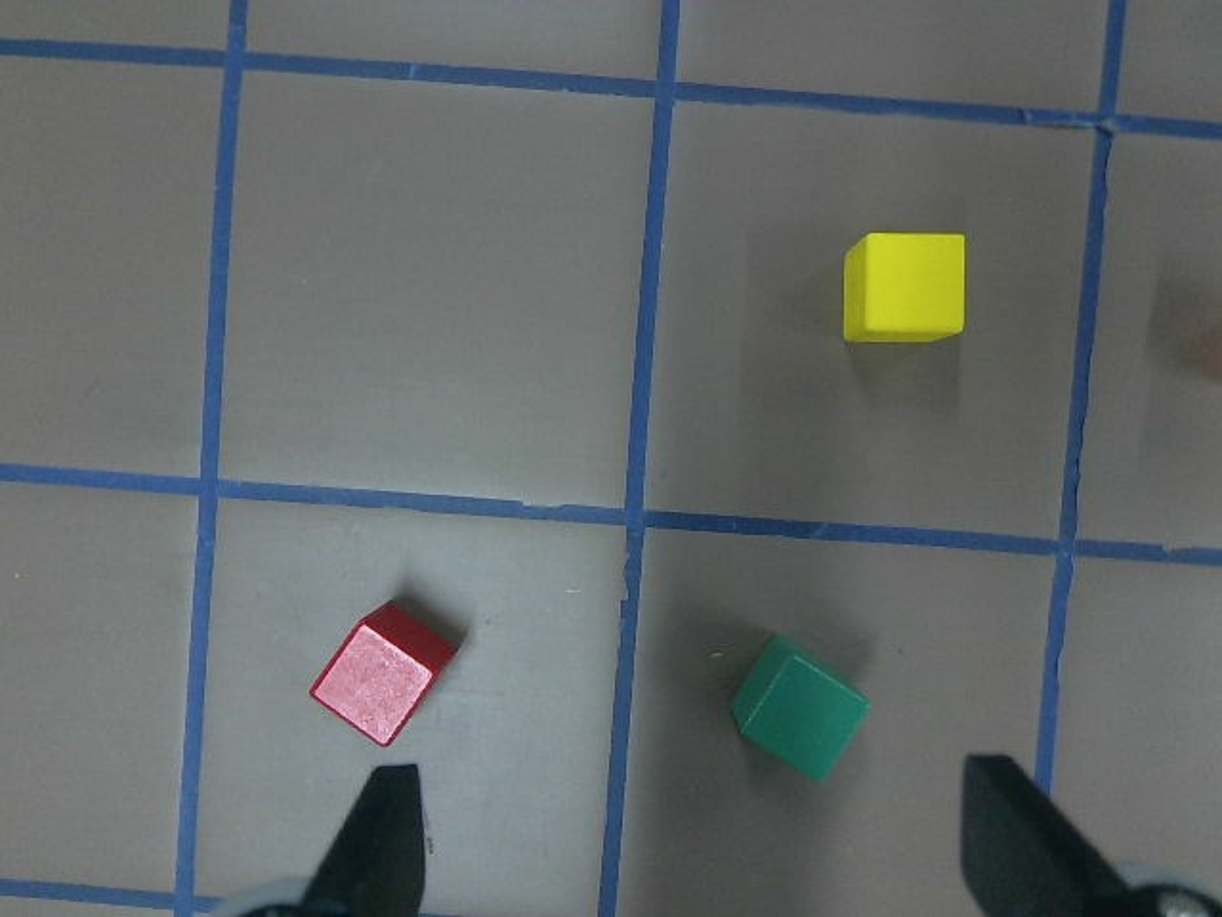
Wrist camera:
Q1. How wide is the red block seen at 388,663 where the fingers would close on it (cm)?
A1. around 4.8 cm

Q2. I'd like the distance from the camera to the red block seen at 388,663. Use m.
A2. around 0.445 m

